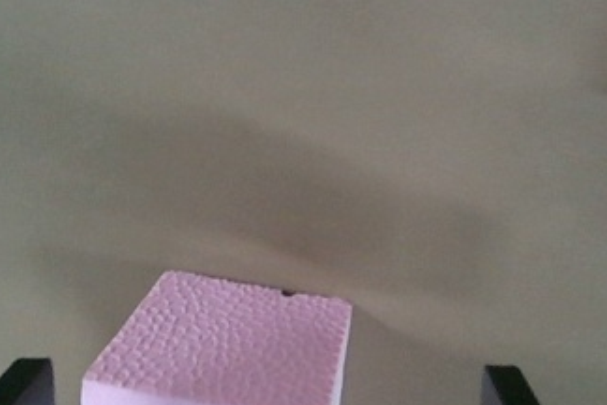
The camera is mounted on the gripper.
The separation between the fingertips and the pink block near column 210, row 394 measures 1.5 centimetres.
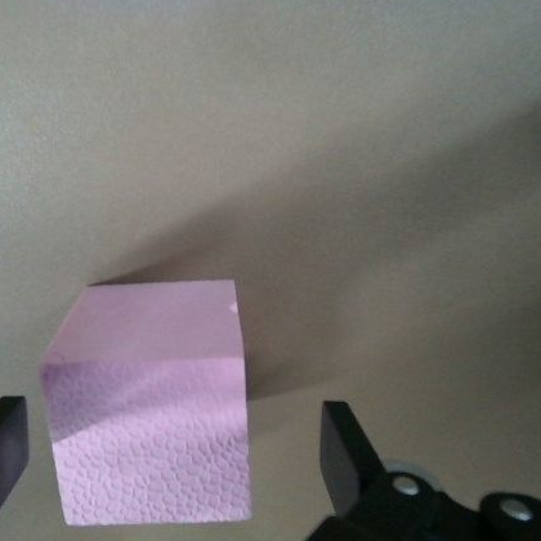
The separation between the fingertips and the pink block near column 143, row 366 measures 3.6 centimetres.
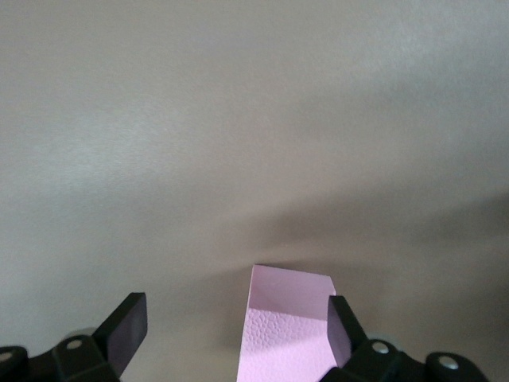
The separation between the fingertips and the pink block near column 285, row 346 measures 4.3 centimetres.
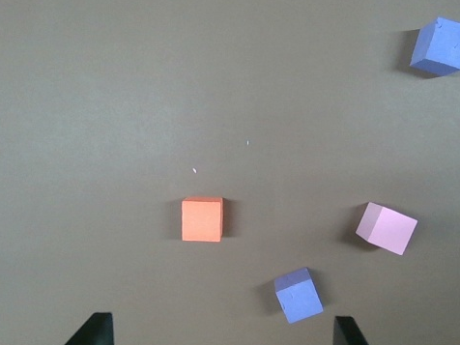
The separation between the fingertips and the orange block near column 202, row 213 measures 42.0 centimetres.
